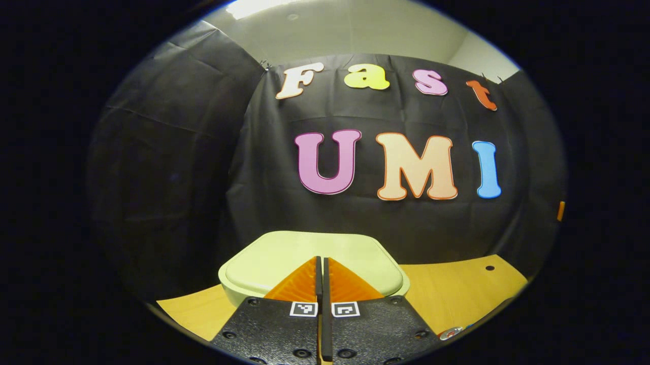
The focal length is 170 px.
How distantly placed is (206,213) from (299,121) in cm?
64.6

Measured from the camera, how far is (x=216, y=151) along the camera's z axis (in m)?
0.61

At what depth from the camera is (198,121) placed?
0.46 metres

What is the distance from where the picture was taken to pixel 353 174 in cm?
62.1

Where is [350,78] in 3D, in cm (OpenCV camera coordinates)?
(12.9, -60.0, 63.4)

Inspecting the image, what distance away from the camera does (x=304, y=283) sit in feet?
0.32

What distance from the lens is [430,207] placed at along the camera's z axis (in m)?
0.53

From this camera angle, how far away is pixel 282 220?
0.74 metres

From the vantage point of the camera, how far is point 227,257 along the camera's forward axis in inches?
28.31

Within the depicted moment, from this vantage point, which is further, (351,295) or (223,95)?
(223,95)

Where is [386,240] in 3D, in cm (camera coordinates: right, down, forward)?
(24.4, 24.8, 57.6)

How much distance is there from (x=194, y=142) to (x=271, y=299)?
2.228 feet

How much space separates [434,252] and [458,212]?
0.21 metres

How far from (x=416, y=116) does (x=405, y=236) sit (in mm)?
564

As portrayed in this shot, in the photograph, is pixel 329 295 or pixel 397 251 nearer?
pixel 329 295

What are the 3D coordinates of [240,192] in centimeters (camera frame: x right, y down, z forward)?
(-44.4, 4.5, 78.2)

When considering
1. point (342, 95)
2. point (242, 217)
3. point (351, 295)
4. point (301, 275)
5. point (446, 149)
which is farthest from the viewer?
point (242, 217)

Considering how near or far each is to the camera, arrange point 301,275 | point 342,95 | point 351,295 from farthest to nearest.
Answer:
point 342,95
point 301,275
point 351,295

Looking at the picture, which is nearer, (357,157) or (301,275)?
(301,275)

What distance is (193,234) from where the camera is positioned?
1.621 feet

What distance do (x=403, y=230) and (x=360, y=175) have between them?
30.2cm

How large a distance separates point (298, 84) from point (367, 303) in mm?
957

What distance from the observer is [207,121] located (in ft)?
1.67
